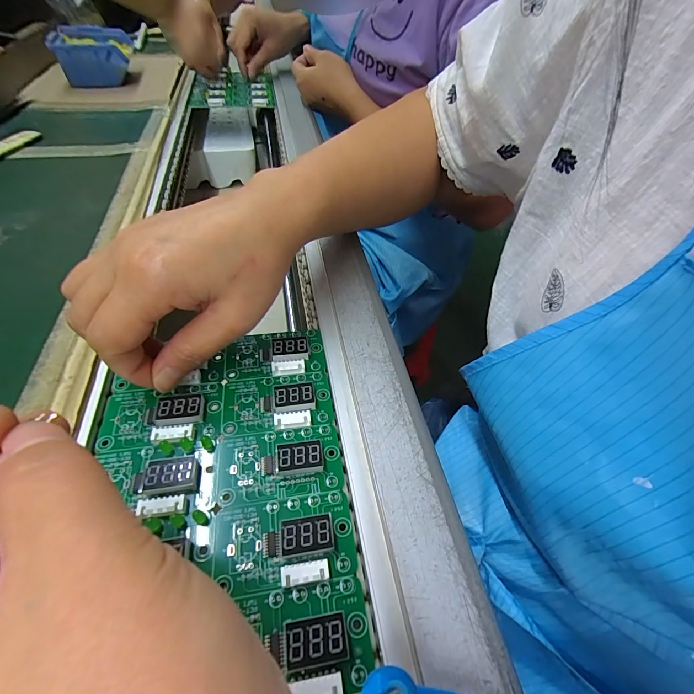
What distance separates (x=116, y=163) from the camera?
36.7cm

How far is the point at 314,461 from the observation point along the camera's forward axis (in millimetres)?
179

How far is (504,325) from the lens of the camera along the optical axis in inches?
10.16

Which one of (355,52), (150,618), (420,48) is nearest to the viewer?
(150,618)

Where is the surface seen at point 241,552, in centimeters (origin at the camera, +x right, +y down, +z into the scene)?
(-4.7, 9.2, 15.7)

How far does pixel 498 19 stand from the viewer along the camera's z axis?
0.218 meters

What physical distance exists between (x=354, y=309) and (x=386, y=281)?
1.301ft

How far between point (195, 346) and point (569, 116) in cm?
23.7

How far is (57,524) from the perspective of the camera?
6.8cm

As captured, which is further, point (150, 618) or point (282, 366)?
point (282, 366)

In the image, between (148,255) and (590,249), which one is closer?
(148,255)

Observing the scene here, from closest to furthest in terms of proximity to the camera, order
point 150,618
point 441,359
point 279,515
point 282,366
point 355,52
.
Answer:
point 150,618 < point 279,515 < point 282,366 < point 355,52 < point 441,359

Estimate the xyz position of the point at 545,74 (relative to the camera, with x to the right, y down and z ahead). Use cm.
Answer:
(11.1, -15.2, 19.7)

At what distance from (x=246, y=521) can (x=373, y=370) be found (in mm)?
104

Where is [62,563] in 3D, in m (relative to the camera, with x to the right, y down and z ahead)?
(-0.050, 0.038, 0.062)

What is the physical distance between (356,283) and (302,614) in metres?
0.199

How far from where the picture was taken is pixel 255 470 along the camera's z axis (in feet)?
0.594

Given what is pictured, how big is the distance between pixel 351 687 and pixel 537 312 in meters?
0.205

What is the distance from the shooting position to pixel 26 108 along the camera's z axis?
463mm

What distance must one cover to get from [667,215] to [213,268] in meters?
0.204

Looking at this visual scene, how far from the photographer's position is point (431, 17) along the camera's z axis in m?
0.378

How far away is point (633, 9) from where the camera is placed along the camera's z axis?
0.163 metres

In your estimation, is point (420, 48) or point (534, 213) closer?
point (534, 213)
